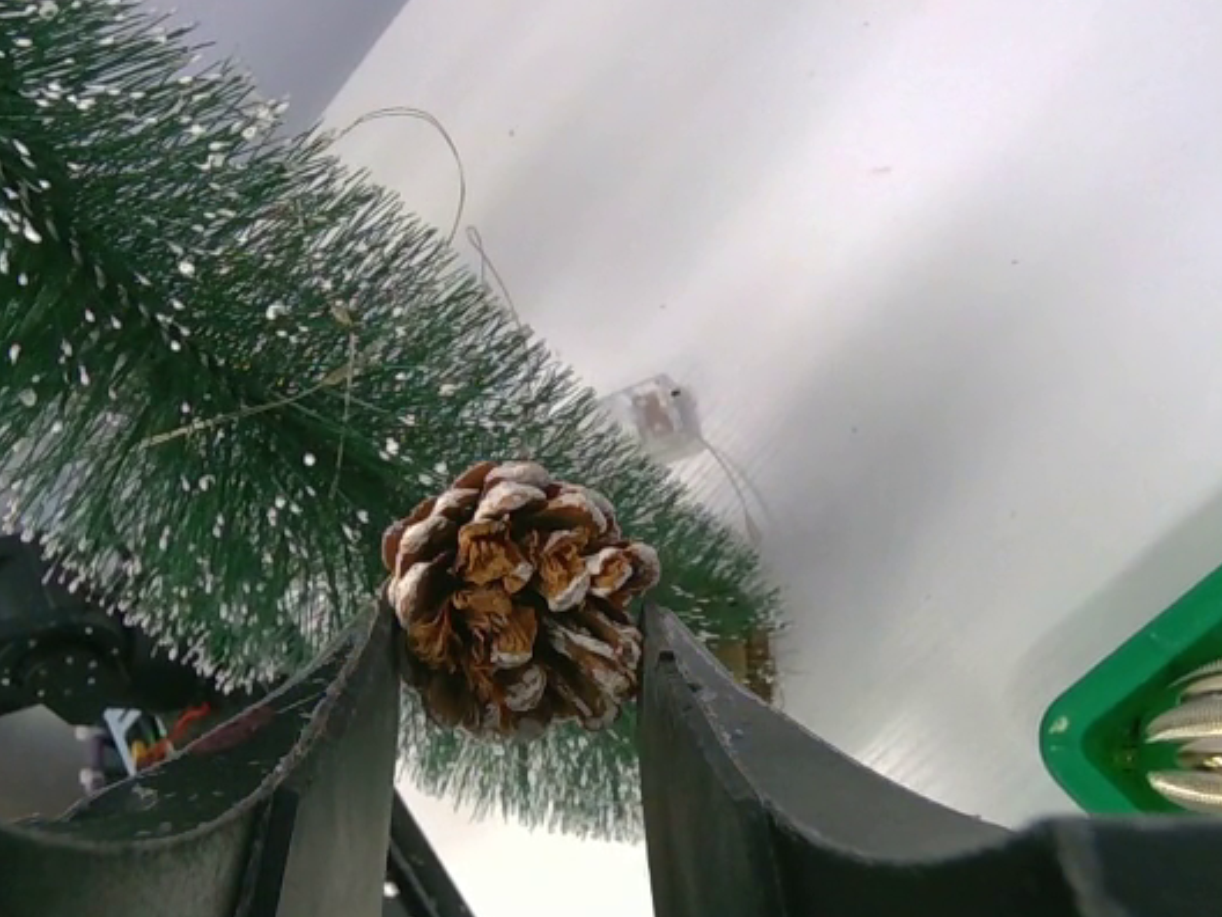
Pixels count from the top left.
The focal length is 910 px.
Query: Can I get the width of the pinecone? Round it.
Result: 3 cm or so.
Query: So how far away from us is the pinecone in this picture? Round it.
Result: About 13 cm.
